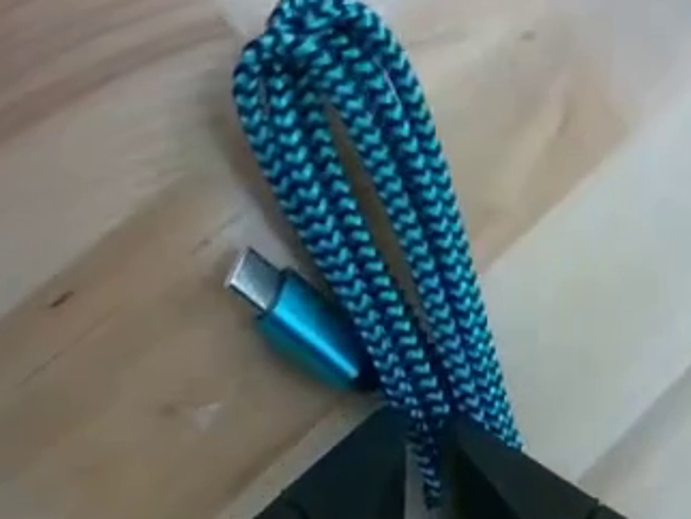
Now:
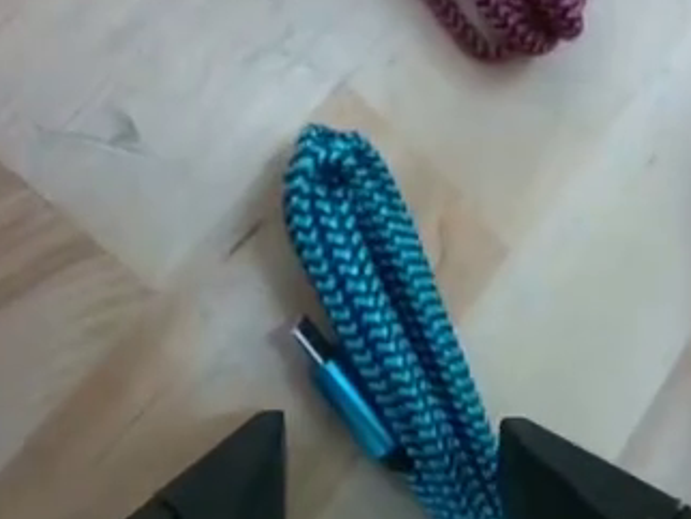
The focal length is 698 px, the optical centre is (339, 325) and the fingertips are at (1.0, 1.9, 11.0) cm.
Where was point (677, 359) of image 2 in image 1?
out of view
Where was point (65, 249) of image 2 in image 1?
[198, 28]
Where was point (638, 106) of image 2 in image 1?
out of view
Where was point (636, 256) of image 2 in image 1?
out of view
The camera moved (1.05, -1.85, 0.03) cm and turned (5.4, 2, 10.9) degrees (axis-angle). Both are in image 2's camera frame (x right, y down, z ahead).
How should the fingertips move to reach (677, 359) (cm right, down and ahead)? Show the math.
Same point in image 1: out of view, so can't triangulate
Estimated depth ≈ 15.4 cm
Right of the camera = (x - centre x) * depth / focal length = (677 - 339) * 15.4 / 698 = 7.5 cm
Down from the camera = (y - centre y) * depth / focal length = (359 - 325) * 15.4 / 698 = 0.8 cm
From the fingertips = (right, down, depth) - fingertips = (7.5, 0.8, 15.4) - (1.0, 1.9, 11.0) = (6.5, -1.1, 4.4) cm
If I closed now, would that point be between the fingertips? no
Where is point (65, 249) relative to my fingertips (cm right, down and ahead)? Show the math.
Same point in image 1: (198, 28)
Lens distortion: small
With the camera's turn undone = (198, 28) rotated by (-5.4, -2, -10.9) degrees = (131, 133)
Parallax in y = 133 - 249 = -116 px
Pixels from centre = 133 - 325 = -192 px
Depth = (focal length * move down - pixels from centre * move ahead) / parallax = (698 * (-1.85) - (-192) * 0.03) / (-116) = (-1291.3 - (-5.76)) / (-116) = -1285.54 / (-116) = 11.1 cm
Right of the camera = (x - centre x) * depth / focal length = (65 - 339) * 11.1 / 698 = -4.4 cm
Down from the camera = (y - centre y) * depth / focal length = (249 - 325) * 11.1 / 698 = -1.2 cm
From the fingertips = (right, down, depth) - fingertips = (-4.4, -1.2, 11.1) - (1.0, 1.9, 11.0) = (-5.4, -3.1, 0.1) cm
If I closed now, would that point be between the fingertips? no
